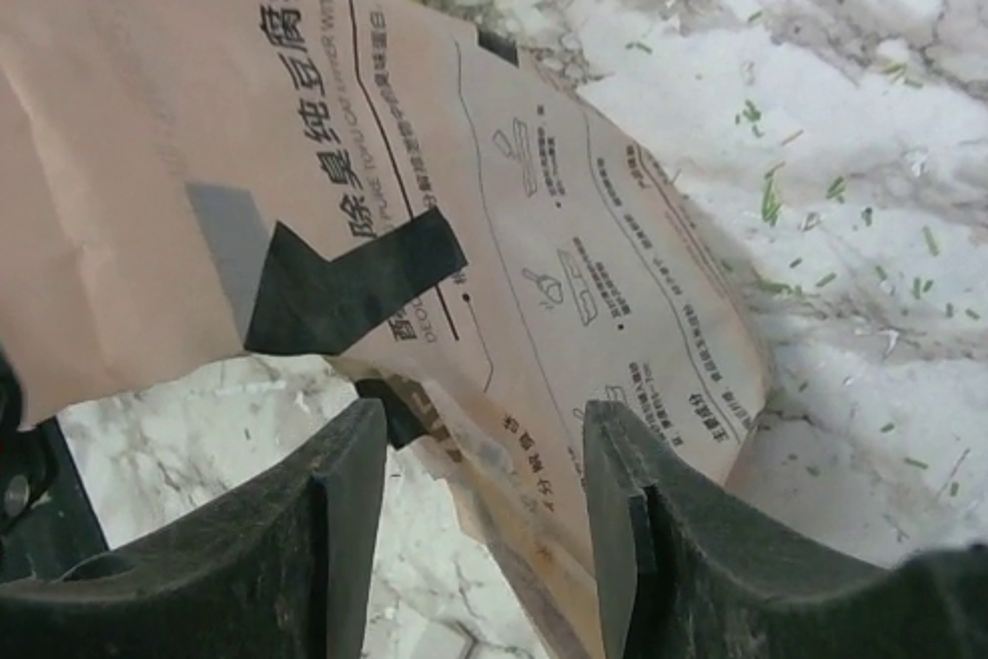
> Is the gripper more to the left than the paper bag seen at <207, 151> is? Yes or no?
no
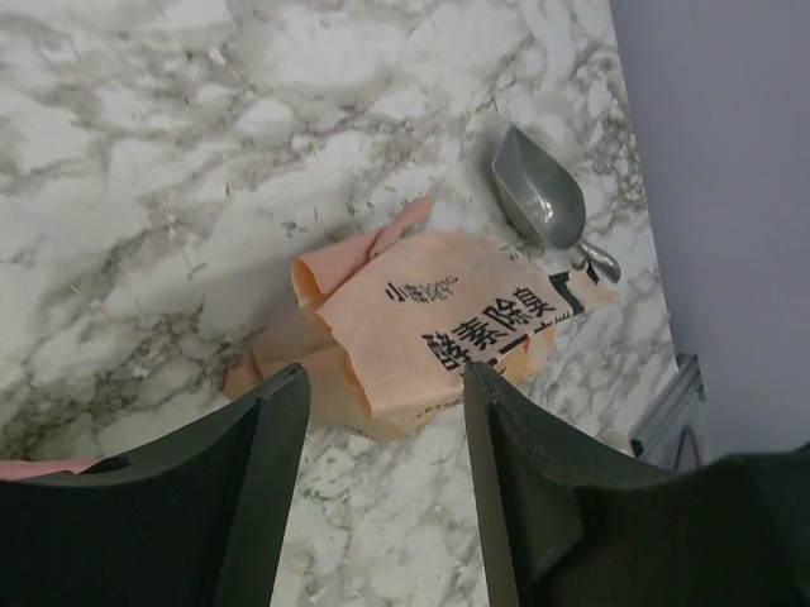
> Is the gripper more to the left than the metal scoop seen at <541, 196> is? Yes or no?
yes
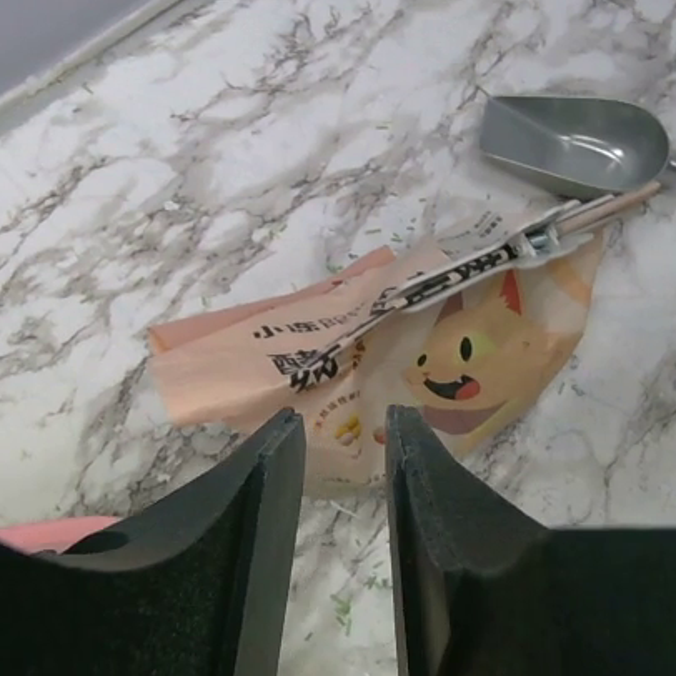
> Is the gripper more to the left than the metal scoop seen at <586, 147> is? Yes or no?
yes
